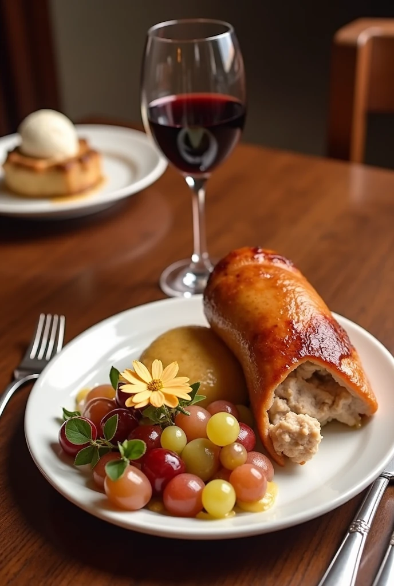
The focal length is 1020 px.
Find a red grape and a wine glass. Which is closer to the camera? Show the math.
Red grape: pixel (129, 489), depth ≈ 54.4 cm
Wine glass: pixel (193, 119), depth ≈ 77.6 cm
Depths: 54.4 < 77.6
Closer: red grape
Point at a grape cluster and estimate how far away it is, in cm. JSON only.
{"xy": [178, 457], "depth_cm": 57.0}
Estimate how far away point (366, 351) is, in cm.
66.6
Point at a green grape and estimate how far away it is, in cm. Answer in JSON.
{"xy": [201, 458], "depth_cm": 56.9}
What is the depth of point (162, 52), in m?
0.768
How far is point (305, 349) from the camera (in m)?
0.604
